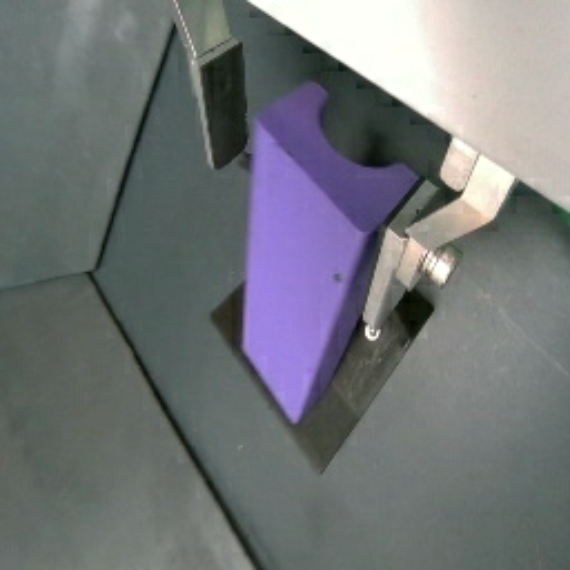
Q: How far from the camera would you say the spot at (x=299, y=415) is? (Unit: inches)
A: Looks like 8.9 in.
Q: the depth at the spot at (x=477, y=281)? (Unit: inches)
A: Estimated at 8.1 in.
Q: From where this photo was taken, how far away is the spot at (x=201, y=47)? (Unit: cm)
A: Approximately 13.0 cm.
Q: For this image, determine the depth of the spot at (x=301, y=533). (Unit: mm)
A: Looks like 284 mm.
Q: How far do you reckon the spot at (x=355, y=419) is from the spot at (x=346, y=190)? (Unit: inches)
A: Somewhere around 6.2 in.
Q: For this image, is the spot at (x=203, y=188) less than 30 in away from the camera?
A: Yes.
